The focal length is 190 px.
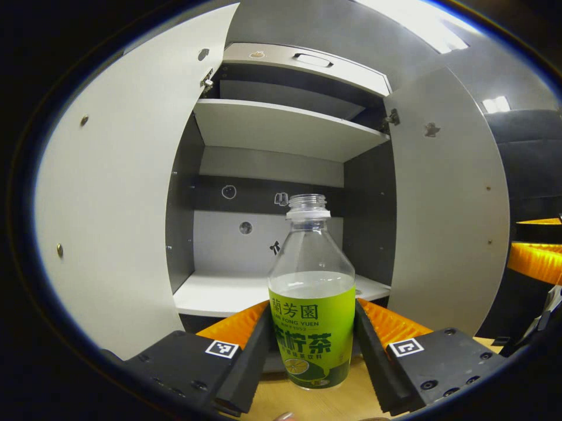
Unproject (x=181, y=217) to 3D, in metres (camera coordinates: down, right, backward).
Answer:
(0.019, -0.241, -0.408)

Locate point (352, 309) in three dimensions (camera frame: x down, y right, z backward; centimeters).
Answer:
(7.2, 4.3, -9.7)

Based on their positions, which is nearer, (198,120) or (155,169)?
(155,169)

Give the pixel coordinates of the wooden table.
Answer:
[272,400]

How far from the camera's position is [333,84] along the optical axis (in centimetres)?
40.2

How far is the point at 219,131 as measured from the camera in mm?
461

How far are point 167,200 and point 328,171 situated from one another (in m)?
0.527

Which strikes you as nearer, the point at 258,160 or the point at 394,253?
the point at 394,253

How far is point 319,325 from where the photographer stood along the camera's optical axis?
0.280 feet

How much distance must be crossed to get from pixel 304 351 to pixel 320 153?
24.04 inches

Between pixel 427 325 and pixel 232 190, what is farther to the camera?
pixel 232 190

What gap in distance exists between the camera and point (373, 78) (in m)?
0.401

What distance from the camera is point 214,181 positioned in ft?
1.816

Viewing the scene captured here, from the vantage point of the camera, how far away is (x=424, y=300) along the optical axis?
0.257m

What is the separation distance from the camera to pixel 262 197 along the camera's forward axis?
585 millimetres

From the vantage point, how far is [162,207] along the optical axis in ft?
0.825

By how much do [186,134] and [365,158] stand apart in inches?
20.16

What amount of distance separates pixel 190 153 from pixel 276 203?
312 mm

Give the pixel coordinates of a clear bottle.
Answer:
(313, 328)
